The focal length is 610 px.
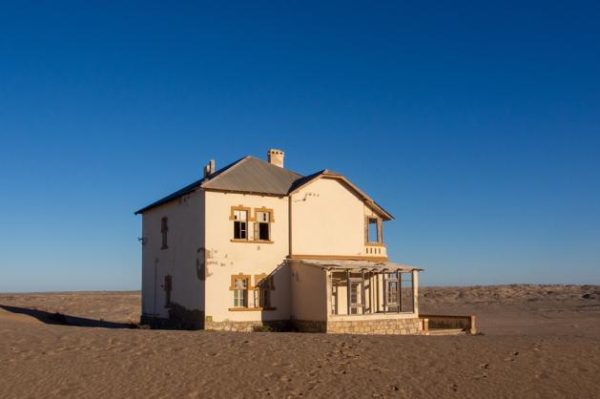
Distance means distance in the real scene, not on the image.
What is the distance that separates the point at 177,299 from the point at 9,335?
939 cm

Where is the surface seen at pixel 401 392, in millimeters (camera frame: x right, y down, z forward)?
(2413, 4611, 14484)

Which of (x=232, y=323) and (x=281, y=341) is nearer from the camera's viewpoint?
(x=281, y=341)

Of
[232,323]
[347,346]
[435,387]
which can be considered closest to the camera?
[435,387]

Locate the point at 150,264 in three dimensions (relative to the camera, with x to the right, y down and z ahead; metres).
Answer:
(-8.04, 3.51, 32.59)

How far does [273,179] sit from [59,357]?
14.5 meters

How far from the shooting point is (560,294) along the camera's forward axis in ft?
229

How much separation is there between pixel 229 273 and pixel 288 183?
220 inches

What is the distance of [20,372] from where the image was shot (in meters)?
15.4

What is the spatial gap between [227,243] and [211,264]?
1207 millimetres

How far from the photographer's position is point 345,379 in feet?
50.5

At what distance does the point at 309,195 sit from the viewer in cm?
2923

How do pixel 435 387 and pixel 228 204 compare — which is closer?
pixel 435 387

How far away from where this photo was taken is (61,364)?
16.2 meters

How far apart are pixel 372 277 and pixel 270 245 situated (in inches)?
222

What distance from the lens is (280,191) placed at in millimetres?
28469

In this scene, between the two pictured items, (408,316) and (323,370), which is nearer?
(323,370)

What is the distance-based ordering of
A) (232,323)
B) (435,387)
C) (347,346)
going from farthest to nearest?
(232,323) → (347,346) → (435,387)

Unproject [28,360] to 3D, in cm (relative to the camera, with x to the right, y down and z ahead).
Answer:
(-745, 440, 1662)

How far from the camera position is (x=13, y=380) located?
1481 centimetres

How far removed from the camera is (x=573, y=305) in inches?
2272

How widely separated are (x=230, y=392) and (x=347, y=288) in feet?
45.0

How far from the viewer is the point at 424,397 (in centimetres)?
1419
